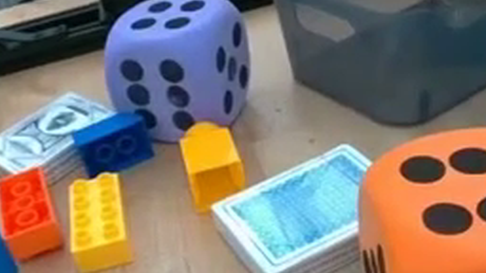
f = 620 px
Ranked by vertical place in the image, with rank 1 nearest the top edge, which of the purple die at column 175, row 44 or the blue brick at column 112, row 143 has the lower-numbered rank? the purple die
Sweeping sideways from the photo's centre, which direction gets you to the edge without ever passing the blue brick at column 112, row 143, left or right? right
